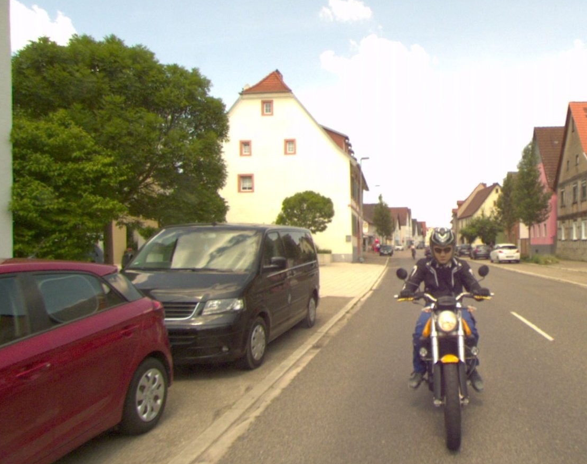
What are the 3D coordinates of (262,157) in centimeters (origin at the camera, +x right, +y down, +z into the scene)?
(-181, -572, 3952)

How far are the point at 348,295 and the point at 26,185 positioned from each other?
898 cm

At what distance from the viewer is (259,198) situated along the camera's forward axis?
39453mm

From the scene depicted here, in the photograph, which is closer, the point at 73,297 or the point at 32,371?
the point at 32,371

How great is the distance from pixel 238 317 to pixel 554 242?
124 ft

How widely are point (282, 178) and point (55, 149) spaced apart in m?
29.0

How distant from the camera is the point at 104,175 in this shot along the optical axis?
11.0m

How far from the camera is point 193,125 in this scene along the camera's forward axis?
12874mm

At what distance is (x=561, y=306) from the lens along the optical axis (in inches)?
423

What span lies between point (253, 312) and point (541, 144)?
41.0 metres

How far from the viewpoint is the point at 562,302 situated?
11567mm

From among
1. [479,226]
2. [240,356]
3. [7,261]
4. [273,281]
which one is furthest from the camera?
[479,226]

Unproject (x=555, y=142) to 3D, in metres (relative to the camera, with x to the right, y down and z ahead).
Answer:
(23.54, -8.20, 38.91)

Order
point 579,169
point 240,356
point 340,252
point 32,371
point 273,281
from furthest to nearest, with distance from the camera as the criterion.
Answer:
point 340,252 > point 579,169 > point 273,281 > point 240,356 > point 32,371

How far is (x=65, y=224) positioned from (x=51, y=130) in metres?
1.78

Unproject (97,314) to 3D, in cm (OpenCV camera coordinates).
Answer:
(-138, 63, 422)

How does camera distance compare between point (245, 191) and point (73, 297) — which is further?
point (245, 191)

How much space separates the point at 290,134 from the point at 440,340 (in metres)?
36.3

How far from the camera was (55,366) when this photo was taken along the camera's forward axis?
359 centimetres

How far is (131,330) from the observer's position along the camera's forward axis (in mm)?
4436

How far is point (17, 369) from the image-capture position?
11.3 ft

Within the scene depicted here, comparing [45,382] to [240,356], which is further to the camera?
[240,356]

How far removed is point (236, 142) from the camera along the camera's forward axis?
4010 cm
